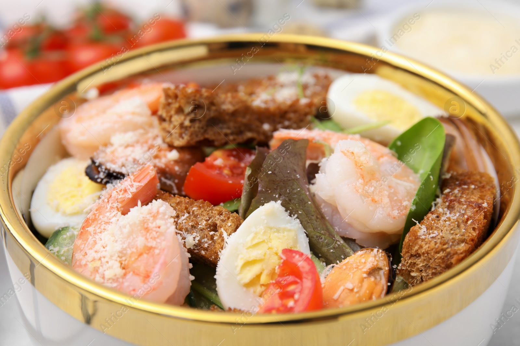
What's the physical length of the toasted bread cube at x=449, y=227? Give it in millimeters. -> 33
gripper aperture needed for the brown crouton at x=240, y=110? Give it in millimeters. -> 17
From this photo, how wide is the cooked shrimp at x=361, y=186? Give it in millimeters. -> 23
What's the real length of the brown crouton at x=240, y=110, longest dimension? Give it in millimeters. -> 49
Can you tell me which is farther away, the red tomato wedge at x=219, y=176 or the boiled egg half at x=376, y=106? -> boiled egg half
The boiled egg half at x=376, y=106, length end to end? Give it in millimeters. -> 38
